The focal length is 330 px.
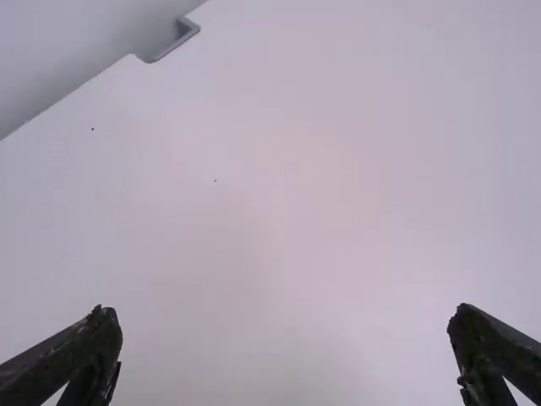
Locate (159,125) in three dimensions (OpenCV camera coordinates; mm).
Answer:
(-98, -66, 271)

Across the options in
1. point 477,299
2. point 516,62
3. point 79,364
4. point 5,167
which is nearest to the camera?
point 79,364

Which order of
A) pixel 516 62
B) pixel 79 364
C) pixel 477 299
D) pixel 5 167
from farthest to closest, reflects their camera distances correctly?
pixel 516 62
pixel 5 167
pixel 477 299
pixel 79 364

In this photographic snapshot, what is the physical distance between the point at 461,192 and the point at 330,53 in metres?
0.167

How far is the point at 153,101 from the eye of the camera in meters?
0.284

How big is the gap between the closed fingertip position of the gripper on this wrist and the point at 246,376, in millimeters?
109

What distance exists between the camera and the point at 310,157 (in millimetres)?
248

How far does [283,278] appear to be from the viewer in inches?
8.16

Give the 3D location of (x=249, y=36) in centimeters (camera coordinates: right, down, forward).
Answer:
(-2.7, -16.3, 31.6)

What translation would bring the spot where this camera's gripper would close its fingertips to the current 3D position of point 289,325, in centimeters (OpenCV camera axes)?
(0.6, 3.6, 10.0)

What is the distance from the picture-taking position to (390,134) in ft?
0.832

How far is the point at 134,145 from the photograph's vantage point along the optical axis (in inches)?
10.35

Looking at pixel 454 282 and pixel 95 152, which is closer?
pixel 454 282

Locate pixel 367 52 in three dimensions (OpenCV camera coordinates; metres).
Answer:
(0.081, -0.140, 0.297)

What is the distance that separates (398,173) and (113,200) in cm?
20.8

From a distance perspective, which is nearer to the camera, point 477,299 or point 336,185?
point 477,299

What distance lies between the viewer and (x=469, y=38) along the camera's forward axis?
298 millimetres

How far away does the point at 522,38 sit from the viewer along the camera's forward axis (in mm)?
293

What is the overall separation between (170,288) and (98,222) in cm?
7.5

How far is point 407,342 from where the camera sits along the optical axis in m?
0.187

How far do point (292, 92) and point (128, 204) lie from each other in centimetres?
15.9

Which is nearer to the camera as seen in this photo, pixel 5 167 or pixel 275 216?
pixel 275 216

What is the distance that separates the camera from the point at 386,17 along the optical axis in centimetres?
31.7

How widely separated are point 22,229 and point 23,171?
0.177ft

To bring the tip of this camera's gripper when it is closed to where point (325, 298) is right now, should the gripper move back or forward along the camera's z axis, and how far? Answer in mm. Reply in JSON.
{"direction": "forward", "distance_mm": 106}

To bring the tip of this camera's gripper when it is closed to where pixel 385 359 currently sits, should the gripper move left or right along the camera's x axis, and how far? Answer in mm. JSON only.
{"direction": "right", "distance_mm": 60}

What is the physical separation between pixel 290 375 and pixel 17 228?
8.47 inches
